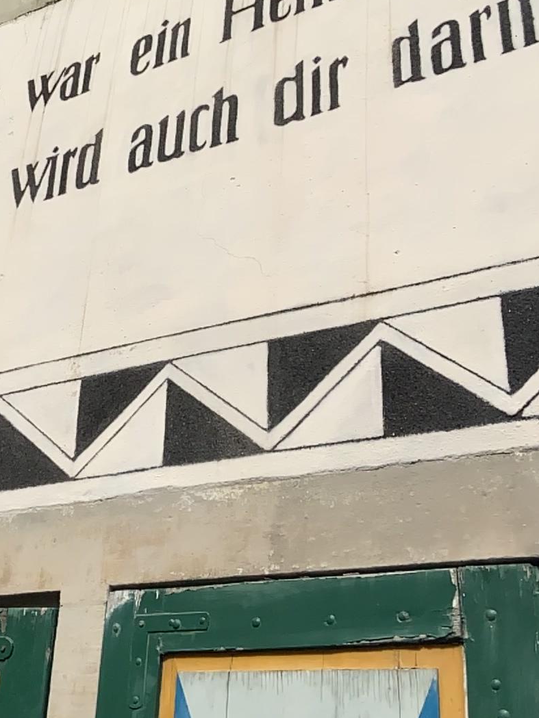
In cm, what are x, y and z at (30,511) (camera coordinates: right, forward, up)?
(-44, 200, -28)

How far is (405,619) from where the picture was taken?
1.60 meters

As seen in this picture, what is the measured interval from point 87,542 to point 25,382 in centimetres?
38

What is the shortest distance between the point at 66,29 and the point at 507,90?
3.89ft

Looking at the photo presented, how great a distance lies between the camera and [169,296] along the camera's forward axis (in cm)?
204

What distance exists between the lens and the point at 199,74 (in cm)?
223

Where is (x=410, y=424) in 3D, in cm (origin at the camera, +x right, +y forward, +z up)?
(21, 171, -10)

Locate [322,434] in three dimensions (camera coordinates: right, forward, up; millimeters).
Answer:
(84, 1773, -119)

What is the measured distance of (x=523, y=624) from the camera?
1.52 metres

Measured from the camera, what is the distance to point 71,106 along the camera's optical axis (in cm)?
241

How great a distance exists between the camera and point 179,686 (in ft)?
5.67

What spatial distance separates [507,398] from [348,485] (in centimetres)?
28

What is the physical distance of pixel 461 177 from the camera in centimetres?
182

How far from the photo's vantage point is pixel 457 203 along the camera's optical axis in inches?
71.0

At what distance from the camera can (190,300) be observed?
201cm

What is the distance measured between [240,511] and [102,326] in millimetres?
506
